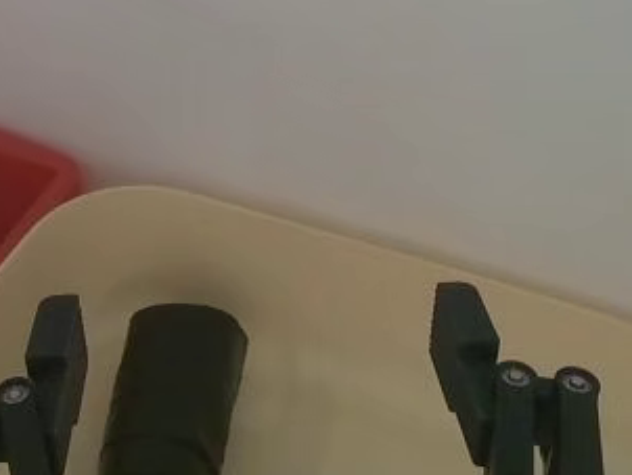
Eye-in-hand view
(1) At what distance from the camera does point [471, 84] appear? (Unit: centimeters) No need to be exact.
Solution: 31 centimeters
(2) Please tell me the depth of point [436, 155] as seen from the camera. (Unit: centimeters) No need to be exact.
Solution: 34 centimeters
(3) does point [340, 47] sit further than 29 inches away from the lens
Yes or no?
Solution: no
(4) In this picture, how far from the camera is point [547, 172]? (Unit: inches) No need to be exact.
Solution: 13 inches
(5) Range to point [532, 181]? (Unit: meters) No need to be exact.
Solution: 0.33 meters
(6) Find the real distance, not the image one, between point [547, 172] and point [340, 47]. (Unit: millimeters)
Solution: 93 millimeters
